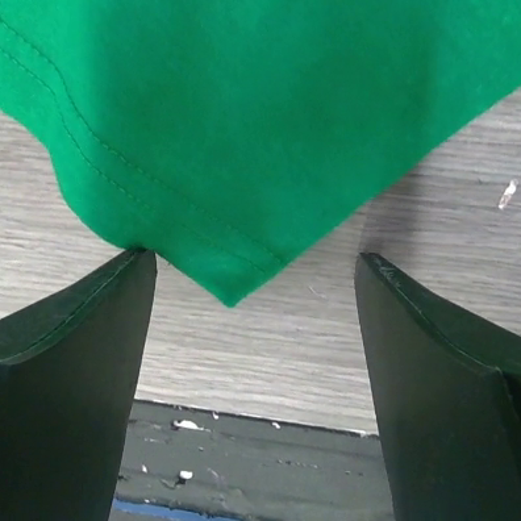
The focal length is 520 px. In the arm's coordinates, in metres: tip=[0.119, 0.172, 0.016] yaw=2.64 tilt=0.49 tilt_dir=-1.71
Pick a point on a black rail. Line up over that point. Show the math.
Black rail: pixel (234, 469)
Spot straight below the gripper: (254, 262)
Gap right in the image: about -0.008 m
Gap up in the image: about -0.097 m
Image right, in the arm's axes = (cos(yaw), sin(yaw)) = (cos(2.64), sin(2.64)) = (-0.877, 0.481)
Image up, in the arm's axes = (-sin(yaw), cos(yaw)) = (-0.481, -0.877)
Move = gap right * image right + gap up * image up = -0.008 * (-0.877, 0.481) + (-0.097) * (-0.481, -0.877) = (0.054, 0.081) m
Target = tip + move = (0.119, 0.172) + (0.054, 0.081) = (0.173, 0.253) m
Distance to move = sqrt(0.054^2 + 0.081^2) = 0.097 m
Lined up before moving (within 0.02 m)? 0.097 >= 0.02, so no
